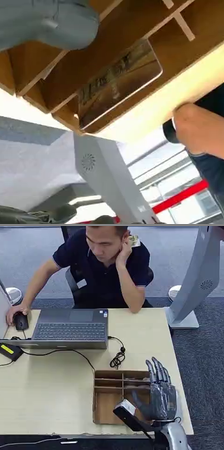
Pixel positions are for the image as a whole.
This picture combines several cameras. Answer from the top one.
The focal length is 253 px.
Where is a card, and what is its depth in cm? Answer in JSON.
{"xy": [119, 82], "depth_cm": 14.6}
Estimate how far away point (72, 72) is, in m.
0.17
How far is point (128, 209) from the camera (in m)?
1.19
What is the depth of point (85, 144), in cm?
140.9
